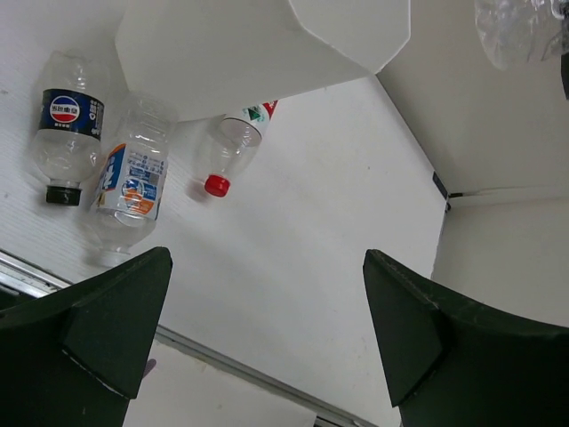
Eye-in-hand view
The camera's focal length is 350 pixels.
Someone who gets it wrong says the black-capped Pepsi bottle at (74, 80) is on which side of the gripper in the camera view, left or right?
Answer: right
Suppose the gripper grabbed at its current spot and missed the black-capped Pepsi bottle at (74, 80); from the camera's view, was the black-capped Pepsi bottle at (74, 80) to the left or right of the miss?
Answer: left
